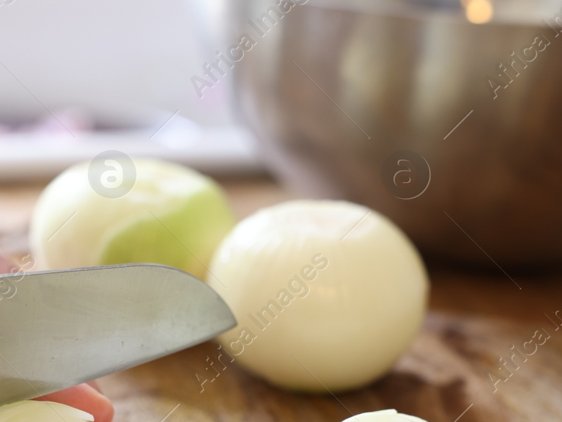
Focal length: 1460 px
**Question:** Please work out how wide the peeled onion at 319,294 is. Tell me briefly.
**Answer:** I'd say 7.5cm.

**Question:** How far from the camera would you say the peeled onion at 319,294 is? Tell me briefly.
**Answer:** Estimated at 49.8cm.

